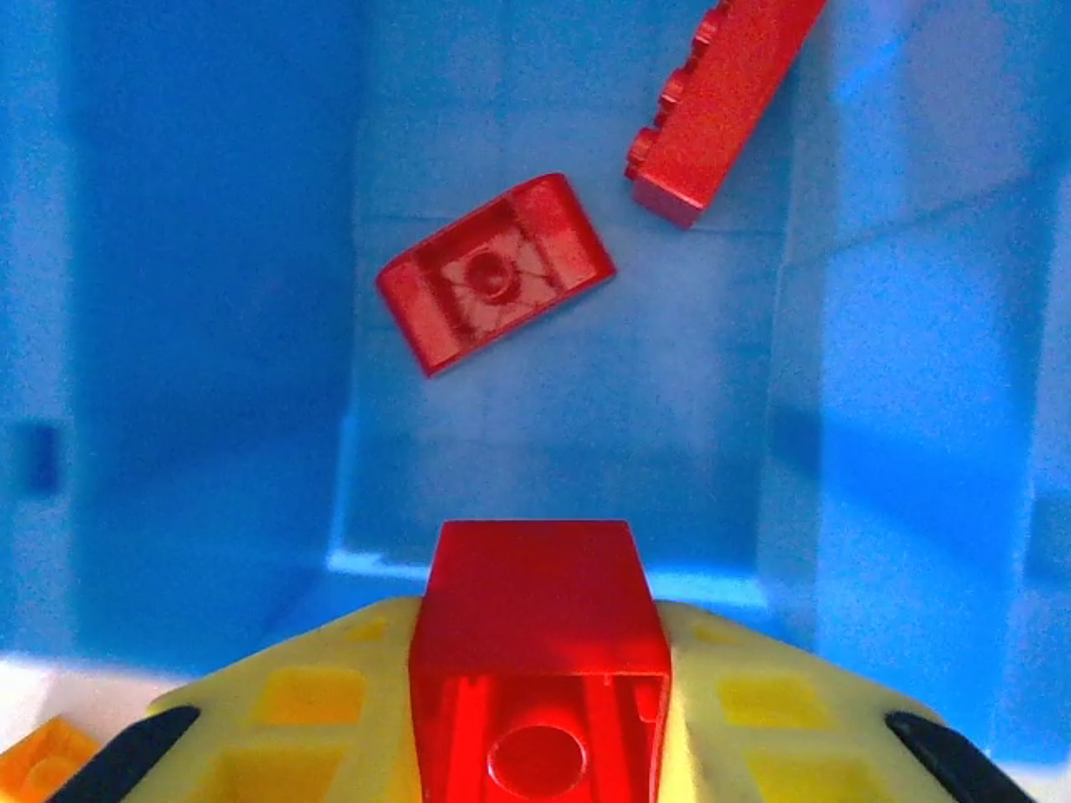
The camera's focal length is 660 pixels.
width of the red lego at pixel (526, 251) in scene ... 3 cm
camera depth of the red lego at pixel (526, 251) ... 18 cm
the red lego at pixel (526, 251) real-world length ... 6 cm
